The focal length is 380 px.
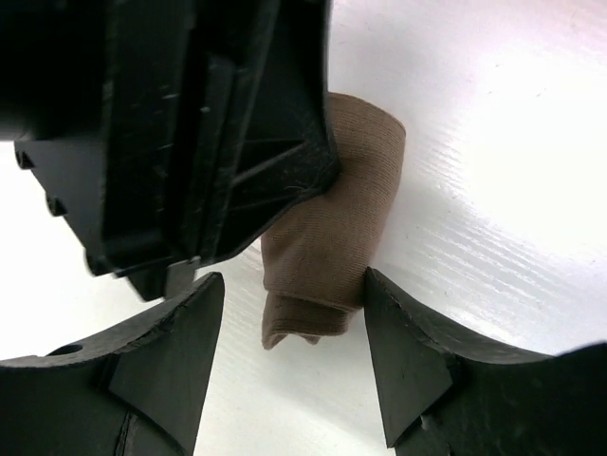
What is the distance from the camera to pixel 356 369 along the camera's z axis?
193 millimetres

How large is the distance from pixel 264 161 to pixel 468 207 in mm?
106

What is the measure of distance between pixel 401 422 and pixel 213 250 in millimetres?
62

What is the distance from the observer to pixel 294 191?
5.11 inches

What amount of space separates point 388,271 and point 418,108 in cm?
7.6

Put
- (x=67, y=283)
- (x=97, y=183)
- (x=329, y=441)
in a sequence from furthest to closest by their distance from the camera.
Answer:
1. (x=67, y=283)
2. (x=329, y=441)
3. (x=97, y=183)

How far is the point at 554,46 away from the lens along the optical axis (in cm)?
15.0

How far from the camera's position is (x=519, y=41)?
153 millimetres

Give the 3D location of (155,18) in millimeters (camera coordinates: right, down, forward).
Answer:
(-20, -28, 50)

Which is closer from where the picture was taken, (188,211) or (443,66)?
(188,211)

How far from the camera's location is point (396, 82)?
0.17m

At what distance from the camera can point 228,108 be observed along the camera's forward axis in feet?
0.22

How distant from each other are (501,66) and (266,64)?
11.8 cm

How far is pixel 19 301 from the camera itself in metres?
0.25

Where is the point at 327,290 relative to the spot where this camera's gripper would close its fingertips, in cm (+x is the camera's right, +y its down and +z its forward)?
(1.4, 0.5, 0.2)

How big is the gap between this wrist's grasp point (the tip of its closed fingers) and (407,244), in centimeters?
6.2

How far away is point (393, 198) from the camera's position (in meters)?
0.16

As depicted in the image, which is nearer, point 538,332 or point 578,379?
point 578,379

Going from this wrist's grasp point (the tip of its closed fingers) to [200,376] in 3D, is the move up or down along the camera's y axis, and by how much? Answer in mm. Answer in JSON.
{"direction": "down", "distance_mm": 26}

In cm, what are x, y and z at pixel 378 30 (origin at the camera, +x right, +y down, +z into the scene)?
(3.3, -8.9, 16.5)

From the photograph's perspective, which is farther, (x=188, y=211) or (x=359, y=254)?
(x=359, y=254)

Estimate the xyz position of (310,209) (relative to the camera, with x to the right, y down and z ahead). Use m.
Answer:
(0.002, -0.009, 0.152)

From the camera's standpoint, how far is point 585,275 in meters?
0.16

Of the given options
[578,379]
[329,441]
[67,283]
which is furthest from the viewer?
[67,283]

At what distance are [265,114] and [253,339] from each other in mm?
141

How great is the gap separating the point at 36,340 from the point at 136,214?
247 millimetres

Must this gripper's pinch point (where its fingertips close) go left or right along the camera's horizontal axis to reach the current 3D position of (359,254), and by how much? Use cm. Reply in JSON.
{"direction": "right", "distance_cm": 2.7}
